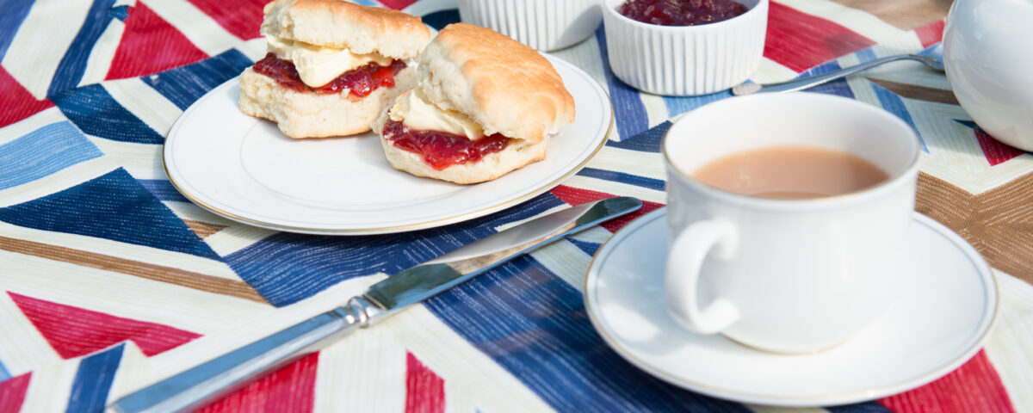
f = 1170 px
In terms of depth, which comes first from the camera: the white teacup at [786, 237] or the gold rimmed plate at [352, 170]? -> the white teacup
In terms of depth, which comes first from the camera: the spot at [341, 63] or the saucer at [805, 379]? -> the saucer at [805, 379]
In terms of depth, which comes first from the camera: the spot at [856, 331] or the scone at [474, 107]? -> the spot at [856, 331]
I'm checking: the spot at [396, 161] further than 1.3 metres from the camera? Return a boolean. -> false
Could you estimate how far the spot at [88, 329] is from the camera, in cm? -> about 44.5 centimetres
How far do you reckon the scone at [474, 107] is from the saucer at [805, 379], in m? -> about 0.195 metres
